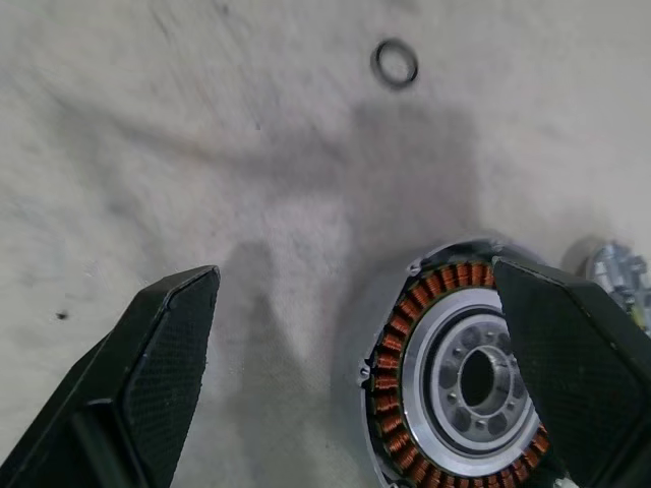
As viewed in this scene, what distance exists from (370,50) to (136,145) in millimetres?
99

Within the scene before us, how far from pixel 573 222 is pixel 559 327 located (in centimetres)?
14.2

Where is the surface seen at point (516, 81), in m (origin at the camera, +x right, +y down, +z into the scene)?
(0.093, -0.079, 0.190)

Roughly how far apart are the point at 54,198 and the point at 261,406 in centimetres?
8.9

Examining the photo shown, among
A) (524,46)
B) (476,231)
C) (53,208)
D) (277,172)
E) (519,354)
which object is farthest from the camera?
(524,46)

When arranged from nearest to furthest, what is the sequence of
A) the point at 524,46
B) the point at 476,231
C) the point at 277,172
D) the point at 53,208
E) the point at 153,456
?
the point at 153,456 < the point at 53,208 < the point at 277,172 < the point at 476,231 < the point at 524,46

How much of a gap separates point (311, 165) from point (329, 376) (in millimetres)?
75

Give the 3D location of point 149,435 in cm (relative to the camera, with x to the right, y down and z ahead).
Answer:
(-2.8, 3.1, 6.4)

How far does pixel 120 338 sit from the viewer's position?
6.5cm

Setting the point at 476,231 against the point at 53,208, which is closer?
the point at 53,208

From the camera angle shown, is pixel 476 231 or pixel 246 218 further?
pixel 476 231

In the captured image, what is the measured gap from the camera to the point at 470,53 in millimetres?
181

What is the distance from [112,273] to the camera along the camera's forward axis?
0.12m

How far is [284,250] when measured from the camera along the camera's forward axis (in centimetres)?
13.5

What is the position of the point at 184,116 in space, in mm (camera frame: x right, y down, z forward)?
(-46, -43, 132)

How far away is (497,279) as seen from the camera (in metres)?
0.10

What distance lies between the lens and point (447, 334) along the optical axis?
0.13m

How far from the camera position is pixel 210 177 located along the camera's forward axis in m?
0.13

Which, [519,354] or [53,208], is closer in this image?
[519,354]

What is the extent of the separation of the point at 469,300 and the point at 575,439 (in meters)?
0.07

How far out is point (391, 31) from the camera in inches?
6.56

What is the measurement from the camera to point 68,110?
0.12m

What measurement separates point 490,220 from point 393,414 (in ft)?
0.31
